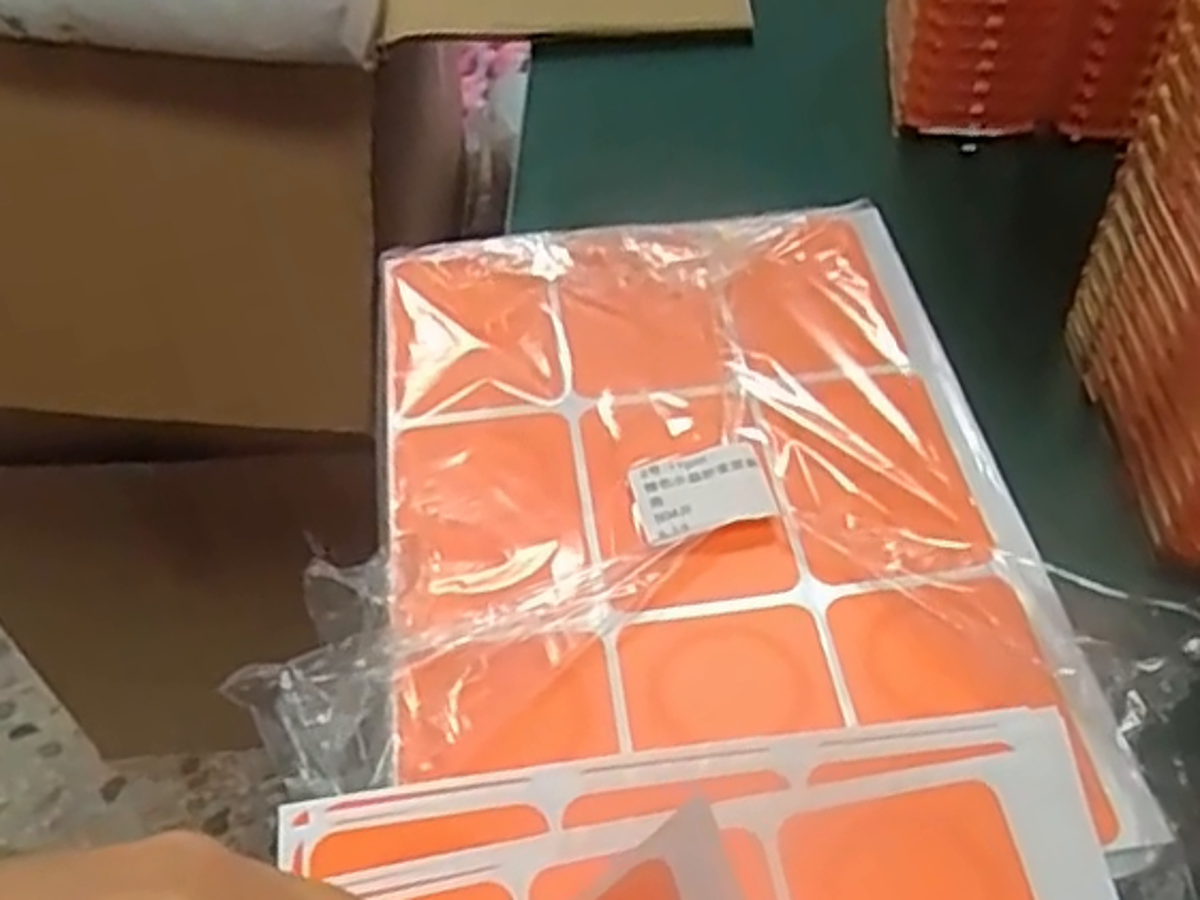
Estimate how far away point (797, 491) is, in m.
0.44
